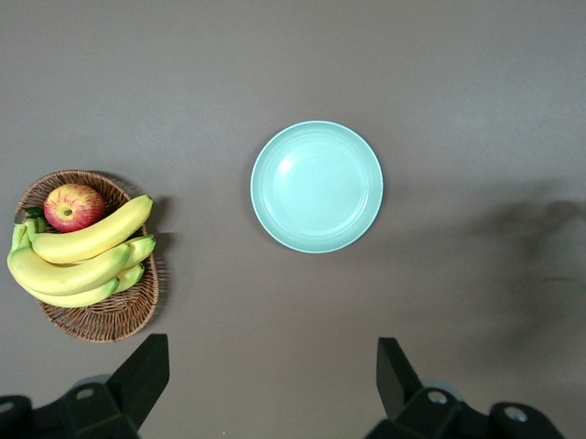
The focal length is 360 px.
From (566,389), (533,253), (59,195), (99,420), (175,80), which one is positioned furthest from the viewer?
(566,389)

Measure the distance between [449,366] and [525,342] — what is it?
0.13 meters

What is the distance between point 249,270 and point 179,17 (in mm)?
395

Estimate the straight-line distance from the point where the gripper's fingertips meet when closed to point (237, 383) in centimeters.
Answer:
51.3

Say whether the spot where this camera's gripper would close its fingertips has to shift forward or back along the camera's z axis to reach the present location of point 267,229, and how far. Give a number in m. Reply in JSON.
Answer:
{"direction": "forward", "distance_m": 0.379}

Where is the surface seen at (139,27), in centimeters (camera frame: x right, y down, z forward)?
(-23.1, -28.9, 51.9)

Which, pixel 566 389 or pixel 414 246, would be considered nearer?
pixel 414 246

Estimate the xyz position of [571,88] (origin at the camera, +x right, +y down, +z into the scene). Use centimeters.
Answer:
(41.0, -20.1, 52.3)

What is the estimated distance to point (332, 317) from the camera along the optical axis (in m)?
0.59

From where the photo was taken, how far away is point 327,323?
594 mm

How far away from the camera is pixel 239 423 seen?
0.63 meters

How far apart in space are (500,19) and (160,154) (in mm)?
541

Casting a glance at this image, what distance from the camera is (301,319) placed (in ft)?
1.95

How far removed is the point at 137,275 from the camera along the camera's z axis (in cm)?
54.1

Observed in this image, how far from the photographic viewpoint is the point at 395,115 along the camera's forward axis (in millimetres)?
535

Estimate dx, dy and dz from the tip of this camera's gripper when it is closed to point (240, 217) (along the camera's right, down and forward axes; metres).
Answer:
(-0.078, -0.072, 0.402)

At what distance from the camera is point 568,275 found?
573mm

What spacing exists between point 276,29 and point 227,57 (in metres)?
0.08

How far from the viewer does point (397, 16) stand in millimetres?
511

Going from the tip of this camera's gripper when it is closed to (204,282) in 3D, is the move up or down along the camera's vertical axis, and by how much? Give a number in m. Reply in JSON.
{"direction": "down", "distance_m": 0.035}

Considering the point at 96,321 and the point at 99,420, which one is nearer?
the point at 99,420

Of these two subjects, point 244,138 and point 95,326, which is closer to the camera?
point 244,138

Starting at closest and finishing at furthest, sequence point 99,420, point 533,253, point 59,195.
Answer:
point 99,420 < point 59,195 < point 533,253

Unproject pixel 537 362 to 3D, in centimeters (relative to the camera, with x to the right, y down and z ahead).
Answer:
(41.1, 23.8, 60.0)

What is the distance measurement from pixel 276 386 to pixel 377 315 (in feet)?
0.71

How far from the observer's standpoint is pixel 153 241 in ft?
1.72

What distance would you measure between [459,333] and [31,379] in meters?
0.75
